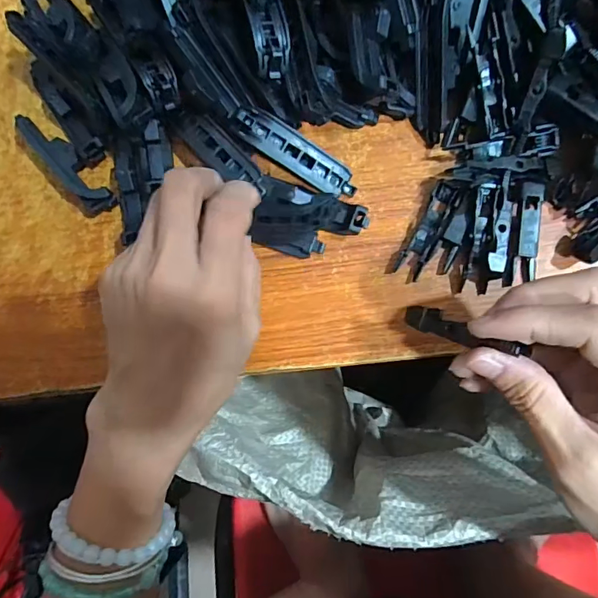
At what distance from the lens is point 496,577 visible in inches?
14.87

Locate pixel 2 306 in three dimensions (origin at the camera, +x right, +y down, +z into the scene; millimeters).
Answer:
(-177, 4, 277)

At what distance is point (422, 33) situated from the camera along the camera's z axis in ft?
0.754

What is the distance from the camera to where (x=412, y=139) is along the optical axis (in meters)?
0.257

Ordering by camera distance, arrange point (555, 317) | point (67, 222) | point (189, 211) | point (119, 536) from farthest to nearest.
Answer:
point (67, 222), point (119, 536), point (189, 211), point (555, 317)

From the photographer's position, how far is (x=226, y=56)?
0.798 ft

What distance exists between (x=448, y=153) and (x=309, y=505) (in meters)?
0.214

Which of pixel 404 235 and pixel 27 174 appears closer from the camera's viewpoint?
pixel 404 235

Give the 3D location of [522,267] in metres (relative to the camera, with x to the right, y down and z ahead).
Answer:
(0.117, -0.016, 0.243)

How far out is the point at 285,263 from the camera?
25.9 cm

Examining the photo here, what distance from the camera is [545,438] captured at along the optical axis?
172 mm

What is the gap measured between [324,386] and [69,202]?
240 millimetres

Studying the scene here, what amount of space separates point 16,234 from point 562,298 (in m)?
0.290

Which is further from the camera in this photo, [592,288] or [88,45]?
[88,45]

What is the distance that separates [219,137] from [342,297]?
10.9 cm

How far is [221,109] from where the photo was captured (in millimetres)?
250

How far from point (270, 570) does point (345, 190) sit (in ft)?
1.162

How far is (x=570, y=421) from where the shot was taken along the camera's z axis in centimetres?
17.0

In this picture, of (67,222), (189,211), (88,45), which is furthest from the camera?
(67,222)

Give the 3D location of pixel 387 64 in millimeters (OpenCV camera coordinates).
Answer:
(46, -122, 243)

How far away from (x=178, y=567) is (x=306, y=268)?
0.783 metres

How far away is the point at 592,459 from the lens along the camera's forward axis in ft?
0.534

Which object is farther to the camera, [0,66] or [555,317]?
[0,66]
